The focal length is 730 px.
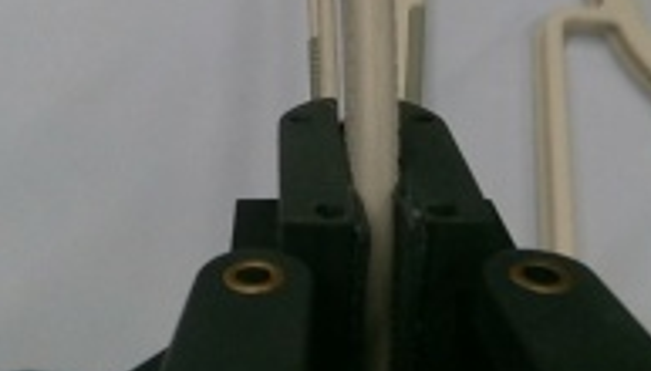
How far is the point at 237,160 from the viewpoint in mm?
255

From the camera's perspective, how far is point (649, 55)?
0.864 feet

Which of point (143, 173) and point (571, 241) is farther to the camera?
point (143, 173)

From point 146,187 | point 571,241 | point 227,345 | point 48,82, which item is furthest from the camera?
point 48,82

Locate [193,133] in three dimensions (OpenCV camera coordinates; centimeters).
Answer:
(-4.8, -1.9, 26.2)

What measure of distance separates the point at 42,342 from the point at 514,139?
0.17m

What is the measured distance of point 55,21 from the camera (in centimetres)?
29.4

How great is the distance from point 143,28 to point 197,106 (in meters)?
0.05

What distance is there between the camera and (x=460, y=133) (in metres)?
0.26

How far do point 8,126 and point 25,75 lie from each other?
0.02m

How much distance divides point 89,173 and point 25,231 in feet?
0.10

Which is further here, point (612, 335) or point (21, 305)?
point (21, 305)

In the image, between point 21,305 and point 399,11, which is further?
point 399,11

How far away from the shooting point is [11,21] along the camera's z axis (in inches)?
11.65

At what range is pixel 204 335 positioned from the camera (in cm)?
6.3

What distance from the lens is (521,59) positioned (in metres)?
0.27

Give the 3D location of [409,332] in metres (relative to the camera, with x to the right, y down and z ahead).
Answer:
(0.009, 0.015, 0.079)

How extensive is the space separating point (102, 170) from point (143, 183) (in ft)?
0.06

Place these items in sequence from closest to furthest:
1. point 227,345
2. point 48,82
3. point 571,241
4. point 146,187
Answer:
point 227,345, point 571,241, point 146,187, point 48,82

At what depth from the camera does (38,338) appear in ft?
0.74

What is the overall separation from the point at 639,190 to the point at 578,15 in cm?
7.4

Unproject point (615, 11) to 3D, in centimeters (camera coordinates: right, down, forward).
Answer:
(10.8, -6.5, 27.4)

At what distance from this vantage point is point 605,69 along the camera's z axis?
26.6cm
